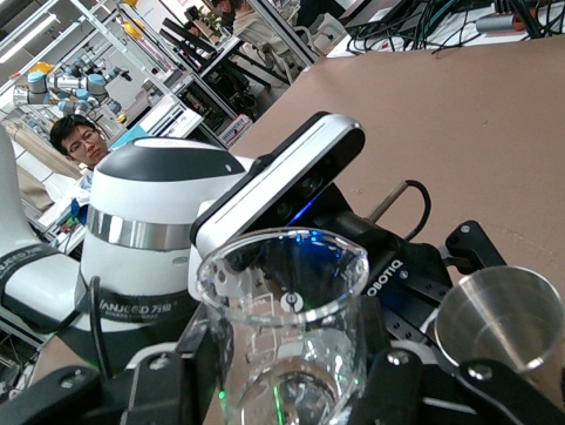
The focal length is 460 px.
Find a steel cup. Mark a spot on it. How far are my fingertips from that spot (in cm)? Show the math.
Where the fingertips would meet: at (291, 316), depth ≈ 16.4 cm
Steel cup: at (499, 319), depth ≈ 19.3 cm
Ahead = object depth - fingertip depth = 19.3 - 16.4 = 2.9 cm
Right of the fingertips ≈ 8.7 cm
Down from the fingertips ≈ 1.2 cm
Distance = √(ahead² + right² + down²) = √(2.9² + 8.7² + 1.2²) = 9.2 cm
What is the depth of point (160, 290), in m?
0.336
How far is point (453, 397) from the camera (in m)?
0.106
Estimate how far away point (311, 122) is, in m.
0.300
